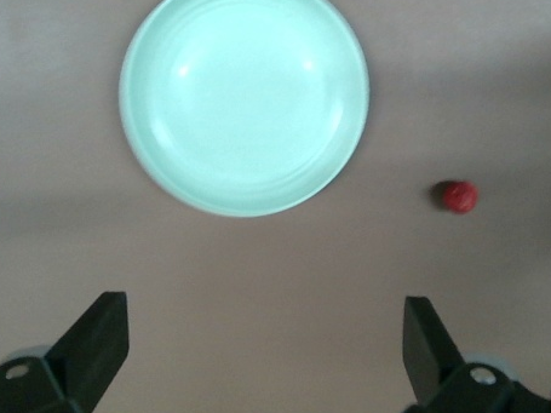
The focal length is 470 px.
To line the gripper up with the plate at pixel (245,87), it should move 3.3 cm left and 8.9 cm up.
